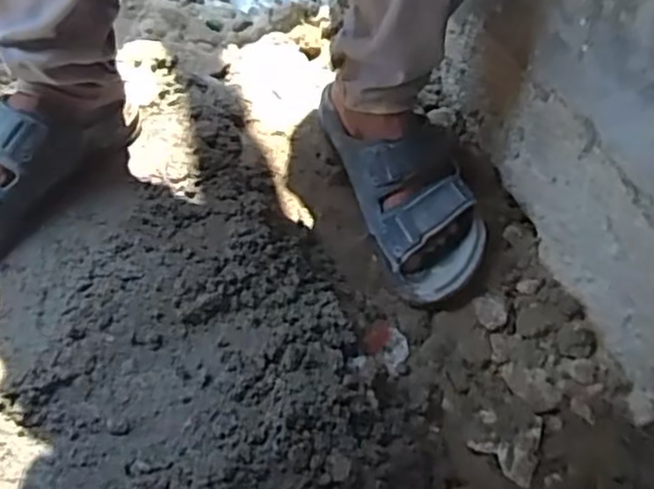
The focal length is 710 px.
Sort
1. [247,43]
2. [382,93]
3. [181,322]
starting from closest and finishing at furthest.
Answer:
[181,322]
[382,93]
[247,43]

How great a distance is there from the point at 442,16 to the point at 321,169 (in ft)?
0.792

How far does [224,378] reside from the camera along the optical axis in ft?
1.900

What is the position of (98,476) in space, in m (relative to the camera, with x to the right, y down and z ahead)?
(-0.168, 0.163, 0.522)

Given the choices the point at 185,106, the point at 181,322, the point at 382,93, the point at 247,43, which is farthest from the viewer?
the point at 247,43

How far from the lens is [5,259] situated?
0.603 meters

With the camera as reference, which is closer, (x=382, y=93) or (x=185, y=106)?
(x=382, y=93)

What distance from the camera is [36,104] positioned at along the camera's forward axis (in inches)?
23.18

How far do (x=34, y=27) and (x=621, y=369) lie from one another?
22.89 inches

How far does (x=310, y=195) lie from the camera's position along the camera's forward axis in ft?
2.528

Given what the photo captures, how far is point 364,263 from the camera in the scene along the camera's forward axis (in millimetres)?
730

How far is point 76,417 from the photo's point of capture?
0.543 meters

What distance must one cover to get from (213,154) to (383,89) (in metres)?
0.185

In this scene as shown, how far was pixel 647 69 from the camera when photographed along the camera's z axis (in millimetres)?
545

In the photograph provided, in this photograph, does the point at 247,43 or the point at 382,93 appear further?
the point at 247,43

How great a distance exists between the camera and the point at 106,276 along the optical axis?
0.606 metres

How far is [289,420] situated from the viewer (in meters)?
0.554

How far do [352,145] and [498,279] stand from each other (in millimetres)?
194

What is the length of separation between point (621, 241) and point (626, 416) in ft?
0.484

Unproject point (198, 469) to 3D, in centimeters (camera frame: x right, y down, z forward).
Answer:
(-9.7, 15.9, 53.4)

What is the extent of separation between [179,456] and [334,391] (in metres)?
0.127

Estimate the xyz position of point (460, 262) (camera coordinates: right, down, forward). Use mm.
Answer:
(123, 13, 699)
